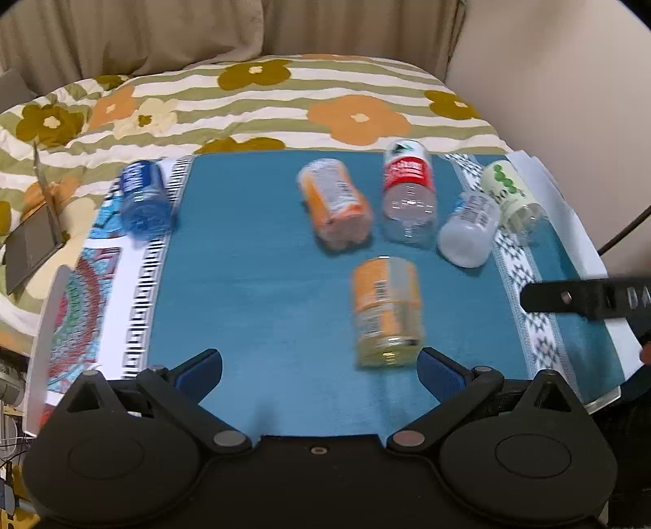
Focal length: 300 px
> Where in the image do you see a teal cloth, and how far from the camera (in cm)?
[252, 285], 29.3 cm
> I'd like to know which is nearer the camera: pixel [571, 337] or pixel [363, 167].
Pixel [571, 337] is the nearer one.
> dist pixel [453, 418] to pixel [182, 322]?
Around 26.0 cm, point to point.
